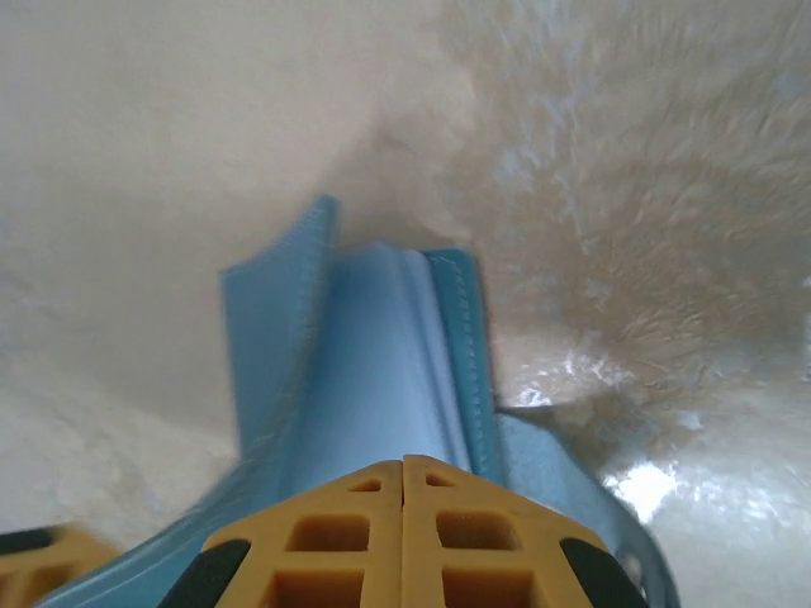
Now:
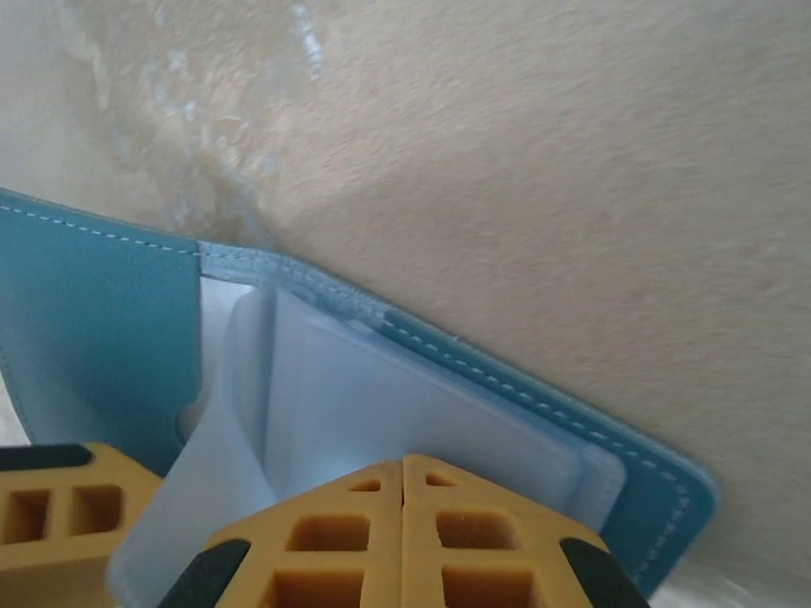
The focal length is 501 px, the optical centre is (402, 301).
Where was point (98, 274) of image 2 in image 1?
hidden
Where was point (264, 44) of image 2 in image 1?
[741, 327]
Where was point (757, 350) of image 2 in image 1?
out of view
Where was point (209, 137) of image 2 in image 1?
[610, 367]
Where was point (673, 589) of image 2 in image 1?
out of view
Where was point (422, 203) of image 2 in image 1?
out of view
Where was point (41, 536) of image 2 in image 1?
out of view
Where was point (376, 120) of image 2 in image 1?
out of view
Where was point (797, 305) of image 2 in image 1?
out of view
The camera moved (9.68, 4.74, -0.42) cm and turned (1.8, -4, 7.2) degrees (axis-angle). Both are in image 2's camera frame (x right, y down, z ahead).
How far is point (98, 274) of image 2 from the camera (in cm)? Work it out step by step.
Match in image 1: hidden, so can't triangulate
Estimated depth ≈ 11.0 cm
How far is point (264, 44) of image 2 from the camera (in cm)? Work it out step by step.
Match in image 1: (741, 327)
Lens distortion: small
Corrected for the turn = (741, 327) rotated by (-1.8, 4, -7.2) degrees = (796, 297)
Parallax in x = 796 − 264 = 532 px
Pixels from centre = 796 − 402 = 394 px
Depth = (focal length × move right − pixels from centre × move ahead) ÷ parallax = (501 × 9.68 − 394 × (-0.42)) ÷ 532 = (4849.68 − (-165.48)) ÷ 532 = 5015.16 ÷ 532 = 9.4 cm
